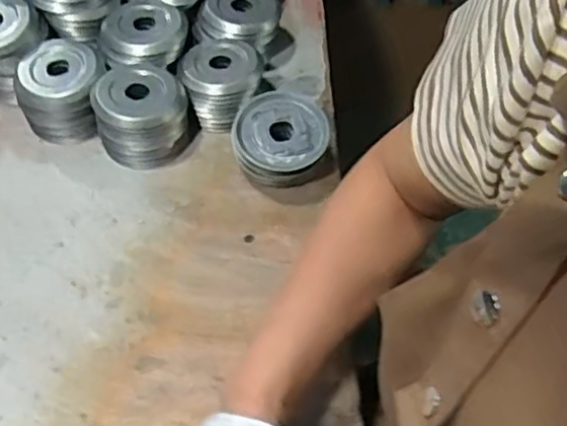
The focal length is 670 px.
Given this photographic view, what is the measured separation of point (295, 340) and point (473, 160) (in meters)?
0.18

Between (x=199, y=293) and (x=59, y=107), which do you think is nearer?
(x=199, y=293)

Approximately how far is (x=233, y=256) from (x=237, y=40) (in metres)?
0.26

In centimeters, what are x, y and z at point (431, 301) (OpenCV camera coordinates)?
(7.4, 4.4, 33.9)

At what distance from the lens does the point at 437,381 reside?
1.061ft

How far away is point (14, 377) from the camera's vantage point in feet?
1.70

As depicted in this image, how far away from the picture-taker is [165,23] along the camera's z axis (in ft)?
2.34

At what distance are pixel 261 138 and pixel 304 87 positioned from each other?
152 mm

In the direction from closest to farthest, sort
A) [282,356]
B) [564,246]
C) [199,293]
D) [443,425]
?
[564,246] → [443,425] → [282,356] → [199,293]

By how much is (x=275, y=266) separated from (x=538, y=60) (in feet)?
1.18

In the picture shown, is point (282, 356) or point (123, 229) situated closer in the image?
point (282, 356)

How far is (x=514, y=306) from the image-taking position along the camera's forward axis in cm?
27.5

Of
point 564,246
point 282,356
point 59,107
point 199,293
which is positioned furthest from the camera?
point 59,107

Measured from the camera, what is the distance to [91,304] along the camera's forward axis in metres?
0.57

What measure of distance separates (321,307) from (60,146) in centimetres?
37.2

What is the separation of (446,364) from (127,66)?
1.553ft

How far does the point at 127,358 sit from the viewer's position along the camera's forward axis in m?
0.53

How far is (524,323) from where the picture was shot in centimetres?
27.0

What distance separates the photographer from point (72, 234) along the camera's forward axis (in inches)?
24.12

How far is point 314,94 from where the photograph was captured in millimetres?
757

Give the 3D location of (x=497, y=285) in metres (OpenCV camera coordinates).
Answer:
(0.089, 0.030, 0.282)

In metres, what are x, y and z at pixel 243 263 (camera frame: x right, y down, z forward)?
(-0.036, 0.045, 0.600)

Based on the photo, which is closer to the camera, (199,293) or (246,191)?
(199,293)
